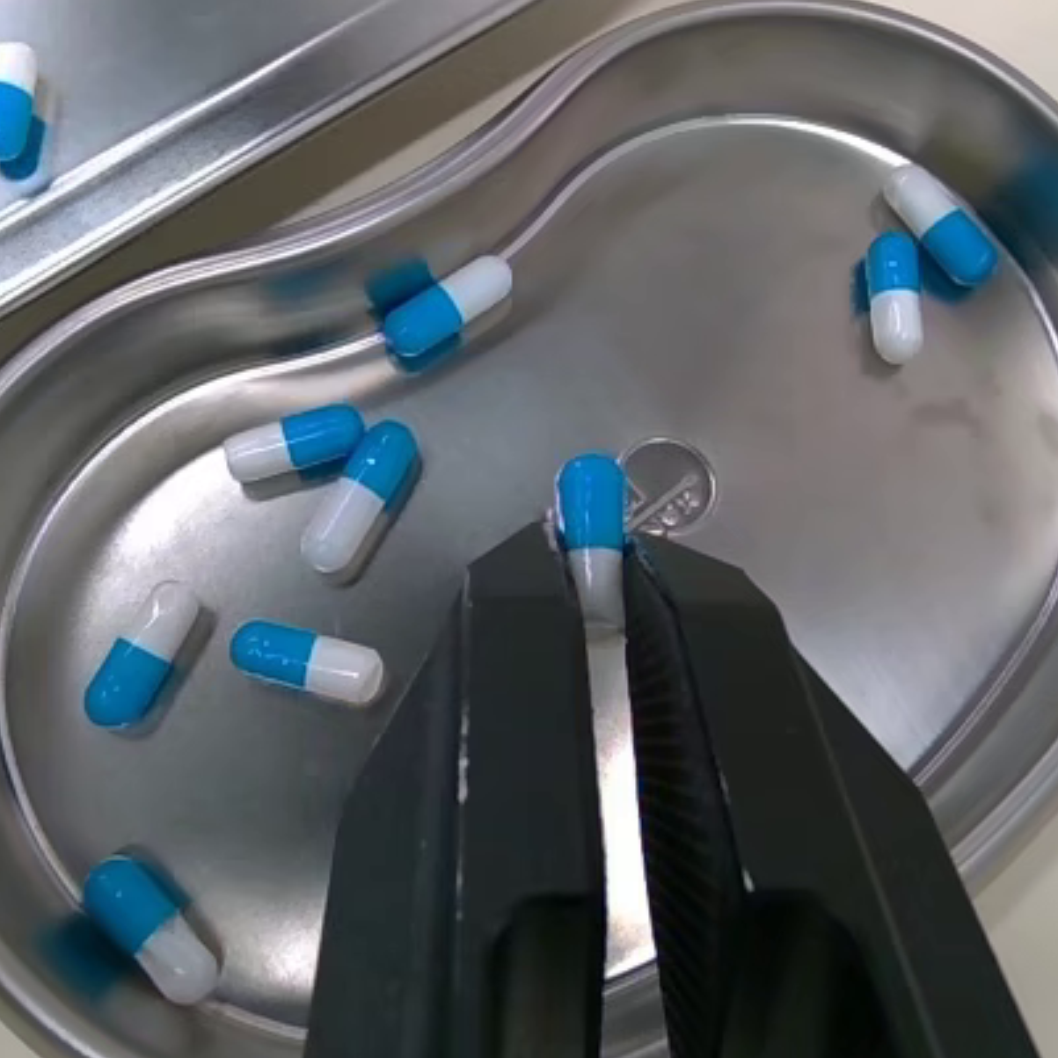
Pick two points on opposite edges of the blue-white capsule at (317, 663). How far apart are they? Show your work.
Actual size ≈ 2.0 cm
Edge pixels: (232, 639), (382, 682)
Size in pixels = √((382 − 232)² + (682 − 639)²) = 156 px
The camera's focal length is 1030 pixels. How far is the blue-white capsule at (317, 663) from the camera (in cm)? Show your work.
Depth = focal length × actual size ÷ size in pixels = 1030 × 2.0 ÷ 156 = 13.2 cm
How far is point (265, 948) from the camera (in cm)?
13.0
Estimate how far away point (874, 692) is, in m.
0.14
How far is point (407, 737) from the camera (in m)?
0.07
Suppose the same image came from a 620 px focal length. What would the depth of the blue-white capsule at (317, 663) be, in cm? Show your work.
Depth = focal length × actual size ÷ size in pixels = 620 × 2.0 ÷ 156 = 7.9 cm
